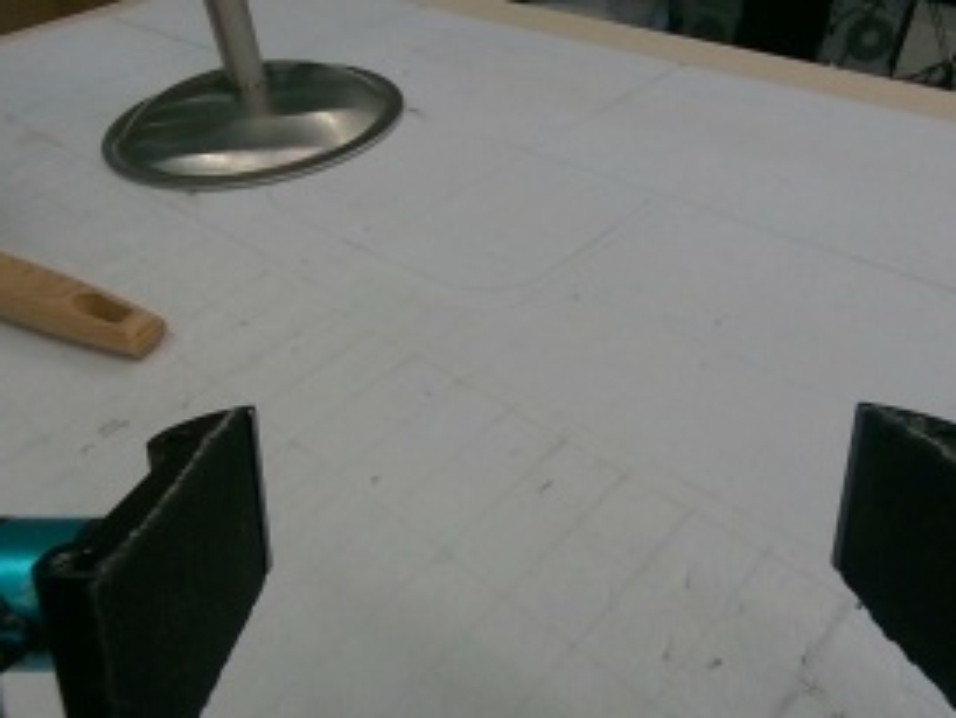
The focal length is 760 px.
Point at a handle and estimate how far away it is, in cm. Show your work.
Location: (22, 288)
Endpoints: (10, 324), (32, 265)
Size in the image = √((32 - 10)² + (324 - 265)²) = 63 px
Physical size ≈ 2.2 cm
Distance from the camera = focal length · physical size / size in the image = 760 · 2.2 / 63 = 26.5 cm
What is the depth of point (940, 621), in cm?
8.4
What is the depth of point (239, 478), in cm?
9.6
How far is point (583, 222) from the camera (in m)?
0.289
